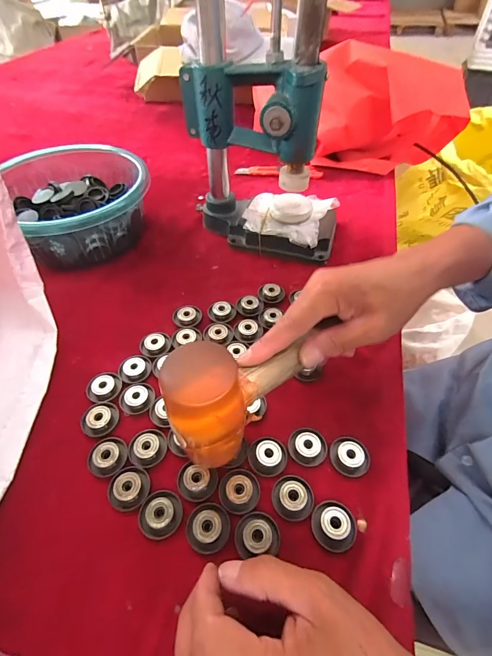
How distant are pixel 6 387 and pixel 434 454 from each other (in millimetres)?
463

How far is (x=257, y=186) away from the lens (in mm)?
607

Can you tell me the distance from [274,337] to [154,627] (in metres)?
0.212

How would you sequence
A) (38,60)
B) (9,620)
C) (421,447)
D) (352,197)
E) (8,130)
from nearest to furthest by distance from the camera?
(9,620), (421,447), (352,197), (8,130), (38,60)

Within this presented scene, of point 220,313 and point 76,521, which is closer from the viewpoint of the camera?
point 76,521

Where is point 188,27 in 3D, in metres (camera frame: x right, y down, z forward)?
(-0.127, -0.666, 0.733)

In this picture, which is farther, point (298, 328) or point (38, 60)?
point (38, 60)

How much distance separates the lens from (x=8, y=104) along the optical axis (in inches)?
34.63

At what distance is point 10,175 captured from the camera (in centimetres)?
48.2

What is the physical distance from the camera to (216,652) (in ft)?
0.543

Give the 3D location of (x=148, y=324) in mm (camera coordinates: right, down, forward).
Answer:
(-116, -4, 394)

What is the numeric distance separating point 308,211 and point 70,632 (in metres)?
0.479

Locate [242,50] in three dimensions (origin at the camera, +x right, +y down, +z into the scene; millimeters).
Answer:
(-9, -621, 740)

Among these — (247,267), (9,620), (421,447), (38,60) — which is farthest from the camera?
(38,60)

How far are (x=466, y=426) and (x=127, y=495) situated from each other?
0.350 m

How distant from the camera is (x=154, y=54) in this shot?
0.769m

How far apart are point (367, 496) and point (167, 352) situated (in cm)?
23.3

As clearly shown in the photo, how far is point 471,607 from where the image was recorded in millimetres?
306

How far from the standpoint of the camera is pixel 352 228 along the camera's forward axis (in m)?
0.519

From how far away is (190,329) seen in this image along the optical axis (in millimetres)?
375

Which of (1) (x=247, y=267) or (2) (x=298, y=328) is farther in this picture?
(1) (x=247, y=267)

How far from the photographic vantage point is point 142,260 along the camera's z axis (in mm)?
470

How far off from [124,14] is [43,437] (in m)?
1.372
